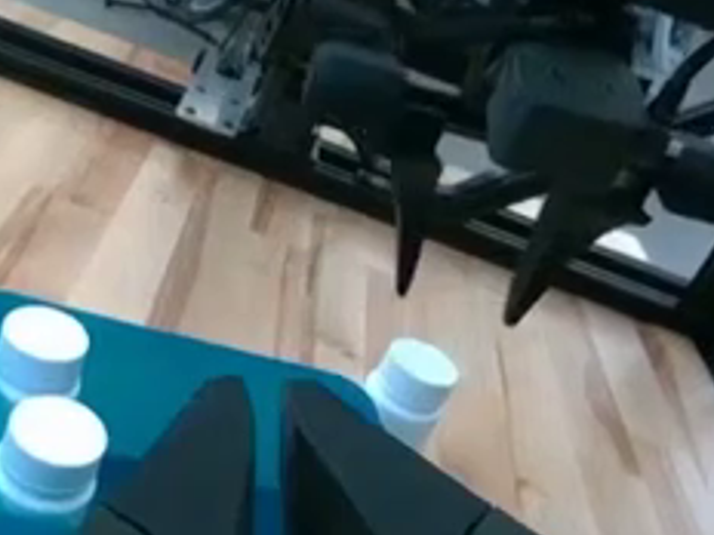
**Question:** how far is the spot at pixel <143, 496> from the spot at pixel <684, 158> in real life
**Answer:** About 15.2 inches

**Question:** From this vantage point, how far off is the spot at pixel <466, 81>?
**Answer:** About 17.2 inches

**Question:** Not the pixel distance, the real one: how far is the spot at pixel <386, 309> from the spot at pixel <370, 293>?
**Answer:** About 0.6 inches

